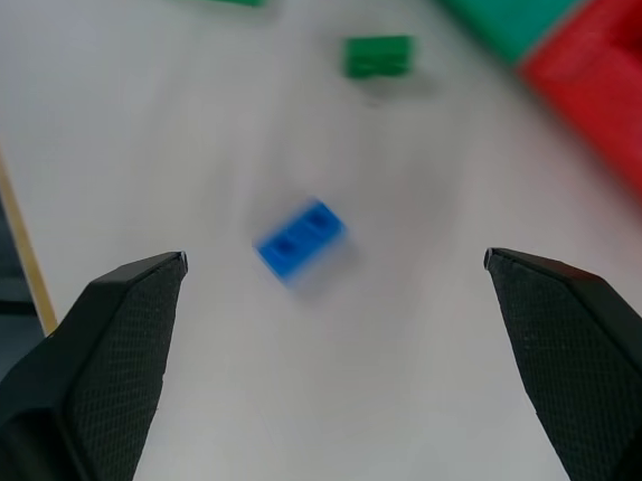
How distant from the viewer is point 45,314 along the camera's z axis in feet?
0.54

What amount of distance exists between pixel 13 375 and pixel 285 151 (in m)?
0.15

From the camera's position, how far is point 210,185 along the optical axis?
0.19 metres

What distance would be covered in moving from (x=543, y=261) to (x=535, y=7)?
5.03 inches

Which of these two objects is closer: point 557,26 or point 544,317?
point 544,317

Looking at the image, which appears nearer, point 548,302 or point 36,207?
point 548,302

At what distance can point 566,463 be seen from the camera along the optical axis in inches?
2.90

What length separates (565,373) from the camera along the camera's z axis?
0.07 metres

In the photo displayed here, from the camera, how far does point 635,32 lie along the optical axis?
16.5 centimetres

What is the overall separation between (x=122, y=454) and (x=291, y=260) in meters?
0.10

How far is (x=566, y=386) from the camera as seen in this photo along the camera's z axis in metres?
0.07

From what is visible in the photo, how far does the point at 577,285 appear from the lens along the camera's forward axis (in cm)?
7.5

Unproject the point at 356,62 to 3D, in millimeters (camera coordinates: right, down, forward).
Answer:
(16, -81, 199)

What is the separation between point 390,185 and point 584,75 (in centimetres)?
8.3

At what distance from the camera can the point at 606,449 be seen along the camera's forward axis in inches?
2.55

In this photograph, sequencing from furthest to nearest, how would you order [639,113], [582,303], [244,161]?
[244,161]
[639,113]
[582,303]

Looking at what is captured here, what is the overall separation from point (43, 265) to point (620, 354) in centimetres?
19.3

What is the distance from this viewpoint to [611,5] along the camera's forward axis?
15.4 centimetres

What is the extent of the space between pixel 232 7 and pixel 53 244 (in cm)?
14.8

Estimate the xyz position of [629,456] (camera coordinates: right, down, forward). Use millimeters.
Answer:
(42, 30, 61)

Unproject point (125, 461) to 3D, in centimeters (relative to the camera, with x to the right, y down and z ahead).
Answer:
(-3.1, 3.5, 7.0)

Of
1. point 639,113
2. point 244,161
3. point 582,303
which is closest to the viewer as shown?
point 582,303

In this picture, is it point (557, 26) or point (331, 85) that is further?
point (331, 85)
